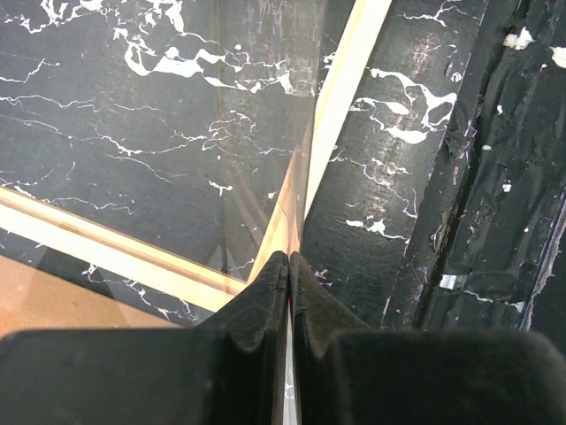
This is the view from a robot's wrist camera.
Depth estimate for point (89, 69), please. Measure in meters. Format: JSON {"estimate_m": 0.254}
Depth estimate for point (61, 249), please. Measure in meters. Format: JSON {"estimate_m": 0.249}
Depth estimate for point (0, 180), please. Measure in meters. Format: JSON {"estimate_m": 0.262}
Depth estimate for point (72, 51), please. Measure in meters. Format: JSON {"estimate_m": 0.254}
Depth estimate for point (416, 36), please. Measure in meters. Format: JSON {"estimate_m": 0.244}
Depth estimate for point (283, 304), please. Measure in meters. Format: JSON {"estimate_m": 0.100}
